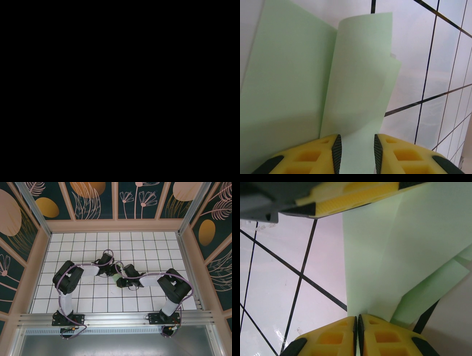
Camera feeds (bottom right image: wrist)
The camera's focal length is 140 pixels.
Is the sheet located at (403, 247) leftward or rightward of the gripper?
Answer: right
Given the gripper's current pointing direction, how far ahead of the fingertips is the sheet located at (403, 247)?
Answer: 0.6 centimeters
